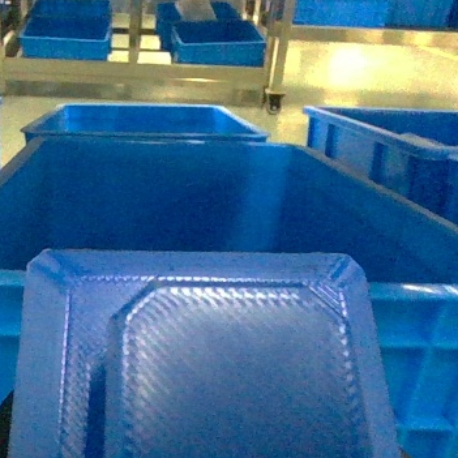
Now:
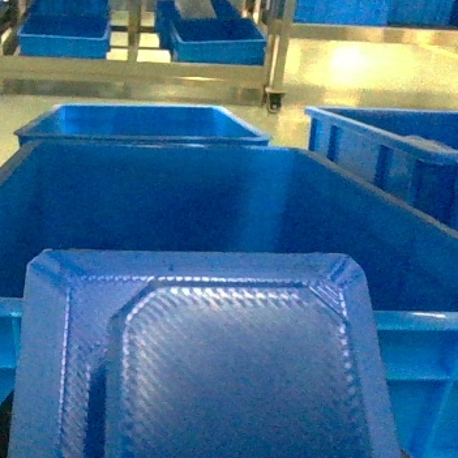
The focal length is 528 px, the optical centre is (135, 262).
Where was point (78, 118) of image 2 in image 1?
[82, 116]
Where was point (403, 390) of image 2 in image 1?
[388, 358]
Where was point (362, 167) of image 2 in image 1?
[358, 162]
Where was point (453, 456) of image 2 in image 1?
[434, 421]
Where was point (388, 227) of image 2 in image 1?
[379, 216]
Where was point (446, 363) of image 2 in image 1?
[427, 331]
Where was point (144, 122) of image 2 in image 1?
[145, 121]
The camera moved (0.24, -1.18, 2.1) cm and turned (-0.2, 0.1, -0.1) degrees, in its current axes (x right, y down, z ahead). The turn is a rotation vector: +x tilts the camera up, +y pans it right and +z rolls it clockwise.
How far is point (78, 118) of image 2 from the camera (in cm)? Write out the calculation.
Same point in image 1: (82, 116)
Lens distortion: small
Corrected for the turn = (82, 116) rotated by (0.2, -0.1, 0.1) degrees = (81, 114)
Disparity in y = 114 - 118 = -4 px, too small to triangulate
Estimated depth ≈ 102.2 cm
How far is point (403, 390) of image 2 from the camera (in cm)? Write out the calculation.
Same point in image 1: (388, 358)
Lens distortion: small
Corrected for the turn = (388, 358) rotated by (0.2, -0.1, 0.1) degrees = (387, 356)
Disparity in y = 356 - 390 = -34 px
Pixels from centre = 356 - 262 = 94 px
Depth = (focal length × move down - pixels from centre × move ahead) / disparity = (528 × (-1.18) - 94 × 2.1) / (-34) = (-623.04 - 197.4) / (-34) = -820.44 / (-34) = 24.1 cm
